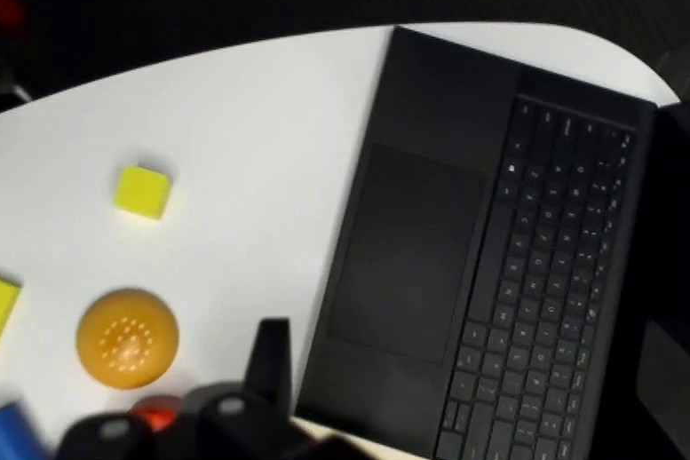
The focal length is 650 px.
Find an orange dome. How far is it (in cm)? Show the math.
Pixel: (129, 329)
Opposite edges: (76, 338), (177, 338)
Apparent size = 177 − 76 = 101 px
True size ≈ 6.8 cm
Distance = focal length × true size / apparent size = 650 × 6.8 / 101 = 43.8 cm
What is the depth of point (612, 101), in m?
0.513
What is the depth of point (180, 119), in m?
0.484
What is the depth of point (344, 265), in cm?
47.5
